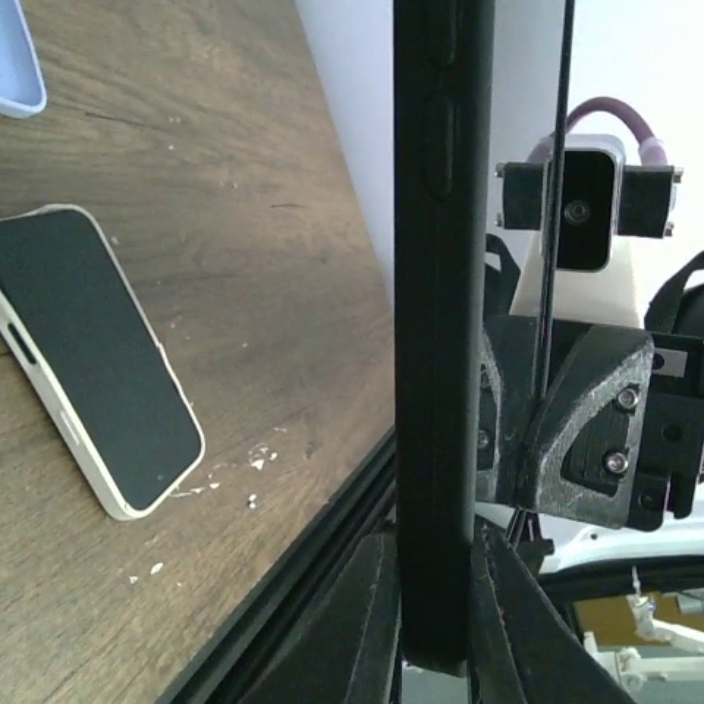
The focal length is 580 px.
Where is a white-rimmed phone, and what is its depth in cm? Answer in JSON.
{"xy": [44, 272], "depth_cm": 26.2}
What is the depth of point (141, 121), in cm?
37.1
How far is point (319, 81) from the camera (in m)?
0.700
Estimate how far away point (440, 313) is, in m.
0.072
